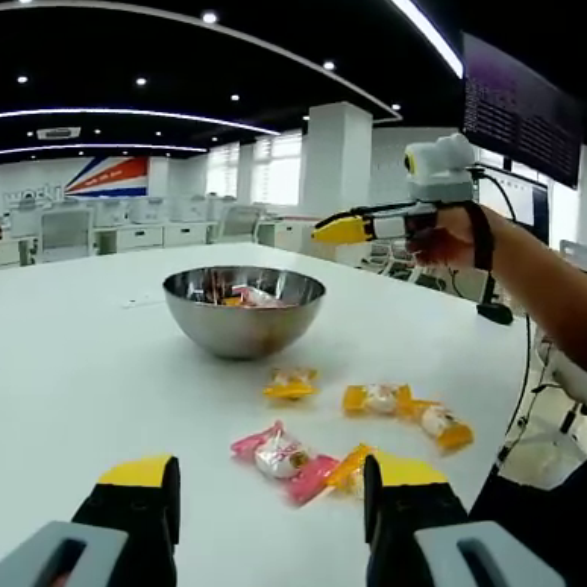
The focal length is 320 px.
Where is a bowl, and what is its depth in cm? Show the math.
Pixel: (229, 331)
Endpoints: (172, 312), (316, 312)
Span in pixels = 316 - 172 = 144 px
Physical span ≈ 15.5 cm
Distance = focal length · physical span / span in pixels = 320 · 15.5 / 144 = 34.4 cm
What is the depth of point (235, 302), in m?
0.440
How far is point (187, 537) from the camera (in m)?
0.155
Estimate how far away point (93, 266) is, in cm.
85.3
